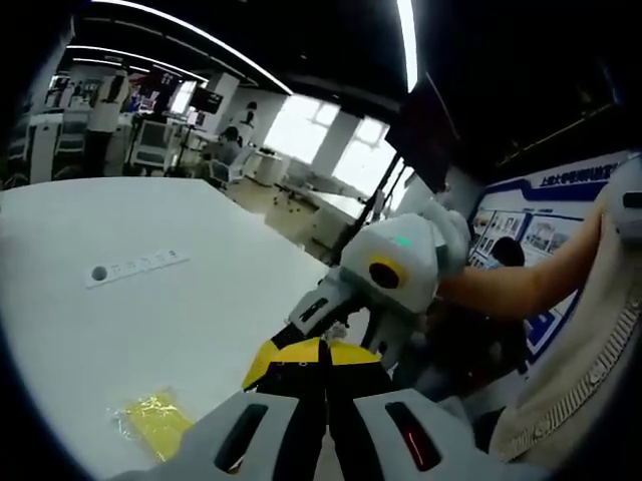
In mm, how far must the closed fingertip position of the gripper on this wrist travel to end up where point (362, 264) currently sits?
49

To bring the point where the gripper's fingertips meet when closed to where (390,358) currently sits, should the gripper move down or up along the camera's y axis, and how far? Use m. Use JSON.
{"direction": "down", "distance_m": 0.042}

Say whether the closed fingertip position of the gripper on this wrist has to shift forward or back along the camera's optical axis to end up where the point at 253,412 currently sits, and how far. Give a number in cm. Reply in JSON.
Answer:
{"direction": "back", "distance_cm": 7.9}

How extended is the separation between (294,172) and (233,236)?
166.56 inches

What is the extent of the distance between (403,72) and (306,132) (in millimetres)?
3027

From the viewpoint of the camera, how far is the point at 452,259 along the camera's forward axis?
12.3cm

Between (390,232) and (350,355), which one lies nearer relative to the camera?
(350,355)

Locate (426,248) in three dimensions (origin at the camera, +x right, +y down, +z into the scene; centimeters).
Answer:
(6.3, 0.5, 12.1)

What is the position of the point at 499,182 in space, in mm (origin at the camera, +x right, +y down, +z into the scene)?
(3225, -1069, 2842)

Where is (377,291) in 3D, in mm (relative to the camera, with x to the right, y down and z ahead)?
(40, 38, 153)

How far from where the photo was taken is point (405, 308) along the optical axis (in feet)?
0.47

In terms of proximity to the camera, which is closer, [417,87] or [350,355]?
[350,355]

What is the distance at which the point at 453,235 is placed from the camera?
125mm

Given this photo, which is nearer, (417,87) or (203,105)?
(417,87)

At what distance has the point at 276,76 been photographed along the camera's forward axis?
13.144 feet

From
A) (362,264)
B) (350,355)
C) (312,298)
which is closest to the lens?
(350,355)

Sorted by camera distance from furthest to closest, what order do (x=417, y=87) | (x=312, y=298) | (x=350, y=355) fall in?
1. (x=417, y=87)
2. (x=312, y=298)
3. (x=350, y=355)

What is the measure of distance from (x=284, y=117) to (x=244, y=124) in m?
2.76

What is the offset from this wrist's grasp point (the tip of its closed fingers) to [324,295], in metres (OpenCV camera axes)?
(0.002, -0.006, 0.046)

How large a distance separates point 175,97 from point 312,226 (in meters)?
5.71

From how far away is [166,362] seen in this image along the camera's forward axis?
0.22 metres

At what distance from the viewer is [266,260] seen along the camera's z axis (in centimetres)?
64.4

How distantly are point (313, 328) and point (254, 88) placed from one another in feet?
23.16

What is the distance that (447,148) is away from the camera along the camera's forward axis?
2.893ft

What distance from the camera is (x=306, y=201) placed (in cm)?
481.9

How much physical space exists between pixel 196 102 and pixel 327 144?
3228 mm

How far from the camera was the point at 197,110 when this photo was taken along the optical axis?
2.53m
